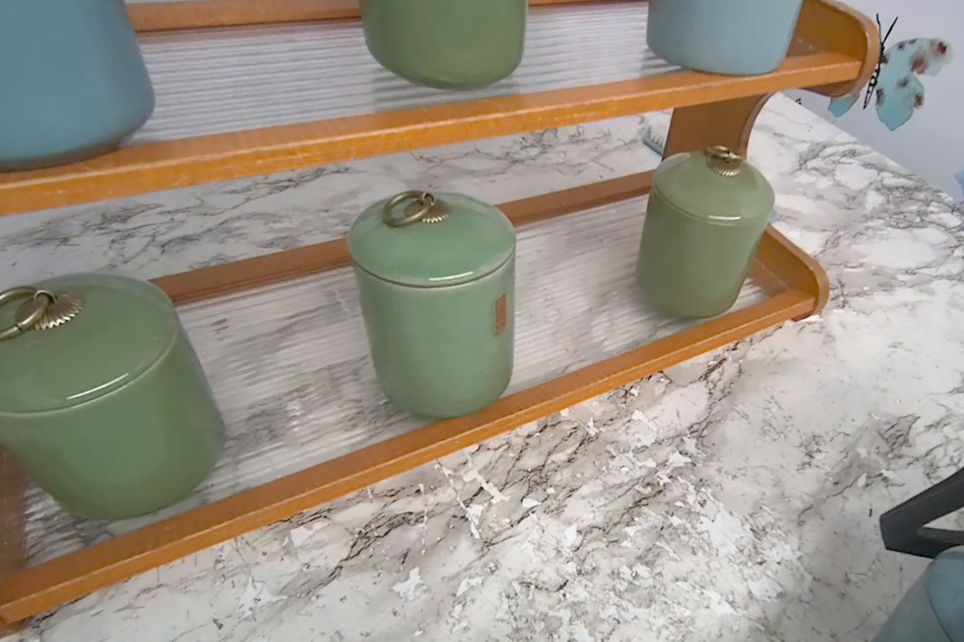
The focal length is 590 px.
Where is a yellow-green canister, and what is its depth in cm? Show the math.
Location: (712, 196)
Opposite edges: (645, 220), (757, 243)
Size in pixels = sqrt((757 - 645)^2 + (243 - 220)^2) = 114 px
Actual size: about 6.9 cm
Distance = focal length * actual size / size in pixels = 590 * 6.9 / 114 = 35.7 cm
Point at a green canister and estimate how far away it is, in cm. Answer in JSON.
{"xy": [75, 367], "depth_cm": 21.8}
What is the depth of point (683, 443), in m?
0.356
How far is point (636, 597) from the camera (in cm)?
29.2
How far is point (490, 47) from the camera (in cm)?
25.7
